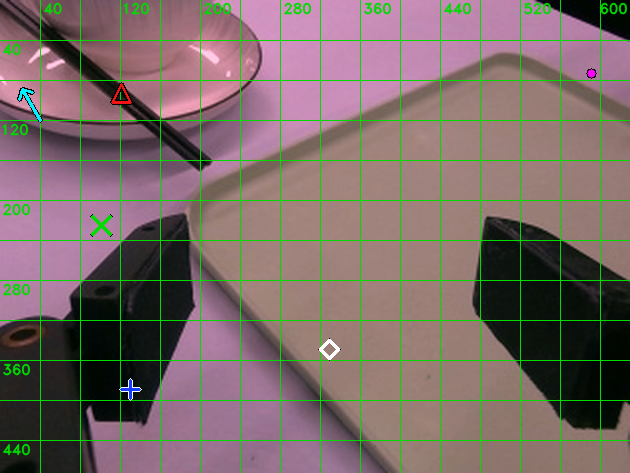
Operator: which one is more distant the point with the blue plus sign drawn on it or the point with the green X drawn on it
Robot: the point with the green X drawn on it
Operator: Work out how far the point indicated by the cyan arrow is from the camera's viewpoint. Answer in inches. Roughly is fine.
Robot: 10 inches
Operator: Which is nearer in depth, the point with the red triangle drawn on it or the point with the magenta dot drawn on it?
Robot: the point with the red triangle drawn on it
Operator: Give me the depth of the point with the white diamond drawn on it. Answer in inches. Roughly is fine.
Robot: 7 inches
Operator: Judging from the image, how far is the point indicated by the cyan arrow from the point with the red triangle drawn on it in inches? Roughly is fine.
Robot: 3 inches
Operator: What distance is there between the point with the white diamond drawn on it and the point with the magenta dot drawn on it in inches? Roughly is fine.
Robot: 17 inches
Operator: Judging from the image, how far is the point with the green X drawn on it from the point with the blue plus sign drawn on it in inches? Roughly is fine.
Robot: 6 inches
